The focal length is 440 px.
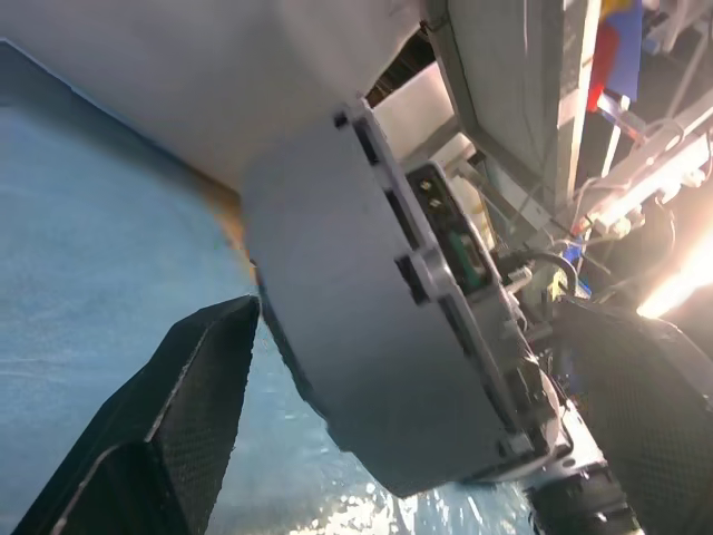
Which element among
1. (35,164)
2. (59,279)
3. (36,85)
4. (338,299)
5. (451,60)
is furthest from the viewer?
(451,60)

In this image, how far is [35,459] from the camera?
0.597ft

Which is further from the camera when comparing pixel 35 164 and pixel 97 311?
pixel 35 164

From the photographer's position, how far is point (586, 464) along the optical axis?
0.277 metres

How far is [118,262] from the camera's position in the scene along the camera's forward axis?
34.1cm

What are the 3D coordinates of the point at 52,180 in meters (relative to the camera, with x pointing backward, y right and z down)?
(-0.351, -0.247, -0.074)

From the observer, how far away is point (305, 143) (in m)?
0.093

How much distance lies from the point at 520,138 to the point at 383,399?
2.520 ft

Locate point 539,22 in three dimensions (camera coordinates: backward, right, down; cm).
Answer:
(-46.1, 19.3, -26.4)

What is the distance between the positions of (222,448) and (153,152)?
61.4 centimetres

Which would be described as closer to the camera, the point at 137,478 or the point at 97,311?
the point at 137,478

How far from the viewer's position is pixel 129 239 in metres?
0.380

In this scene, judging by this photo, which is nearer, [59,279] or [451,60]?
[59,279]

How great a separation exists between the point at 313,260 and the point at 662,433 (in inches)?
2.55

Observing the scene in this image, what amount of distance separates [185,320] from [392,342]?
0.039 meters

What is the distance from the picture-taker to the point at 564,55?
0.464m

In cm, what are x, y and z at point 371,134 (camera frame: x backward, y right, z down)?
(-8.8, 0.3, -2.8)

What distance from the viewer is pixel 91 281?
297 millimetres

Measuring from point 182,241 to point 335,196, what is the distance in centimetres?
42.3

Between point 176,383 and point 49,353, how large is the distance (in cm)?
21.0

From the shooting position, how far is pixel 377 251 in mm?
82

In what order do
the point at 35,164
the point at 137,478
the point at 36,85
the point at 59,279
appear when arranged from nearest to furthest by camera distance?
the point at 137,478, the point at 59,279, the point at 35,164, the point at 36,85

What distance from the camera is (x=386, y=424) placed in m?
0.088
